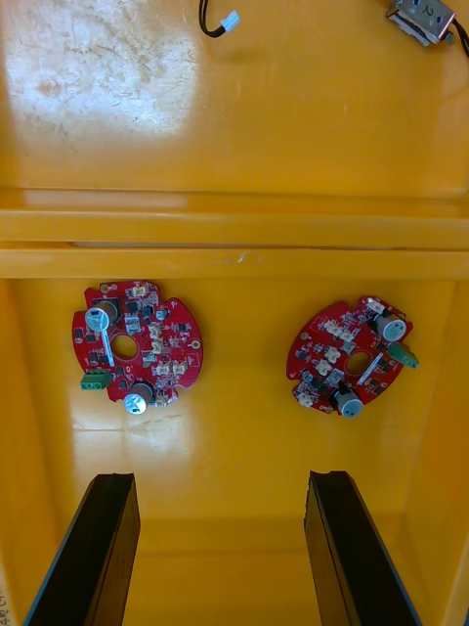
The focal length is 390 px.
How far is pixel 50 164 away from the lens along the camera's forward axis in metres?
0.229

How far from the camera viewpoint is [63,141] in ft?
0.738

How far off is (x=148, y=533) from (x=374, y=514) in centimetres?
19.8

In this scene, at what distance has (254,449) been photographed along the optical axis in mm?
303

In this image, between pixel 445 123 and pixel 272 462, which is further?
pixel 272 462

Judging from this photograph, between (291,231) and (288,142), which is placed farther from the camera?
(288,142)

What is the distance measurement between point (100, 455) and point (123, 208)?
206 mm

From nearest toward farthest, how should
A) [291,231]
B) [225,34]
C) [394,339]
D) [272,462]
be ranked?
[291,231]
[225,34]
[394,339]
[272,462]

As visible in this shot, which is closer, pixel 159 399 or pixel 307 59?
pixel 307 59

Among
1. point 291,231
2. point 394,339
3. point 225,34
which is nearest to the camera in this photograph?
point 291,231

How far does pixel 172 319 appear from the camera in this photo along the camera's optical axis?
24.9 cm

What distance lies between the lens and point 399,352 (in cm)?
26.3

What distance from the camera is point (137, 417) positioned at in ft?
0.948

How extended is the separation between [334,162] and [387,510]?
29.2cm

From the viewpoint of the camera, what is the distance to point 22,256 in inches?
7.20

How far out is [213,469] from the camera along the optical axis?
30.8 centimetres

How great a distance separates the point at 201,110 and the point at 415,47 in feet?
0.412

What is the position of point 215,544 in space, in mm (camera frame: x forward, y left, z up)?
(336, 9, -212)

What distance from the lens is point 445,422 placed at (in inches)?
11.03

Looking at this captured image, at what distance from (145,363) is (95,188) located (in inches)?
4.59

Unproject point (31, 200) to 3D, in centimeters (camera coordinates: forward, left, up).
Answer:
(21.0, 10.6, 5.7)

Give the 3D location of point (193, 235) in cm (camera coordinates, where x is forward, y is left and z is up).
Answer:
(18.2, 1.5, 3.2)

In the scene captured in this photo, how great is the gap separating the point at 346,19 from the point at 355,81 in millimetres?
31
